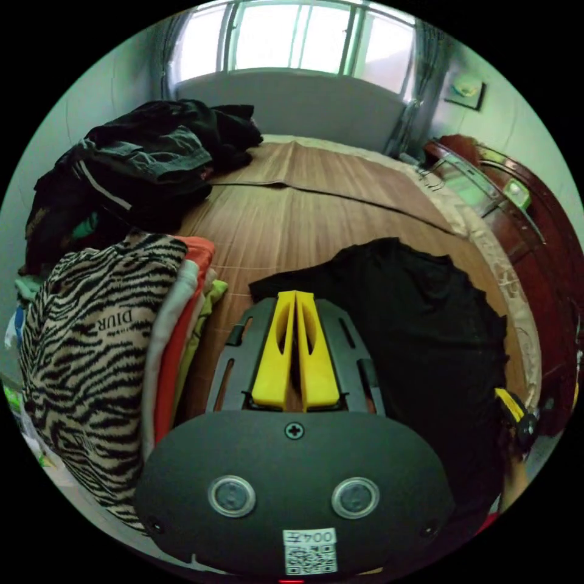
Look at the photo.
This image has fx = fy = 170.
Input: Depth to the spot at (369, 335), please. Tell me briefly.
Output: Roughly 0.257 metres.
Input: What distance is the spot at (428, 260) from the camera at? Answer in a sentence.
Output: The depth is 0.379 metres.
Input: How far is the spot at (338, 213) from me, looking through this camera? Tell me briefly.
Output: Maybe 0.419 metres.
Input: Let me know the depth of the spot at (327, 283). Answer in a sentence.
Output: It's about 0.300 metres away.
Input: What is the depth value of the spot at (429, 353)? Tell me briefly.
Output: Looks like 0.248 metres.
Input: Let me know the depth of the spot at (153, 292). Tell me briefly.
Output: 0.131 metres or so.
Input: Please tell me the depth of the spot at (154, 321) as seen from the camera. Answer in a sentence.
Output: That's 0.134 metres.
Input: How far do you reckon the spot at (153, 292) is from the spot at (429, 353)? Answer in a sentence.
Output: My estimate is 0.416 metres.
